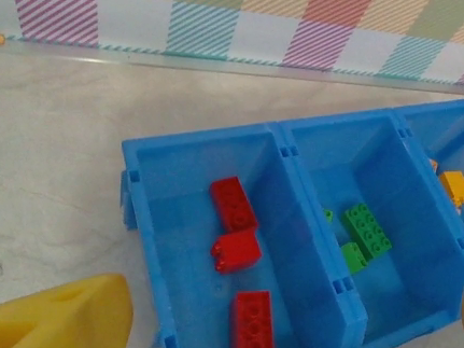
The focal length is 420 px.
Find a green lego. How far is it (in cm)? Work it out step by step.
Position in the image: (356, 256)
Edge pixels: (346, 243), (359, 269)
Span in pixels = sqrt((359 - 346)^2 + (269 - 243)^2) = 29 px
Real span ≈ 3.2 cm
Depth = focal length * real span / span in pixels = 420 * 3.2 / 29 = 46.3 cm
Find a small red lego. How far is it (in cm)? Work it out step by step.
Position in the image: (232, 204)
Edge pixels: (222, 179), (242, 229)
Span in pixels = sqrt((242 - 222)^2 + (229 - 179)^2) = 54 px
Real span ≈ 6.1 cm
Depth = focal length * real span / span in pixels = 420 * 6.1 / 54 = 47.4 cm
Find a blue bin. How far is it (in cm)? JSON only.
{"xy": [337, 319], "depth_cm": 35.5}
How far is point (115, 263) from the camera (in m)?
0.41
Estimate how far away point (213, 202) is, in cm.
47.3
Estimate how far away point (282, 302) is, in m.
0.45
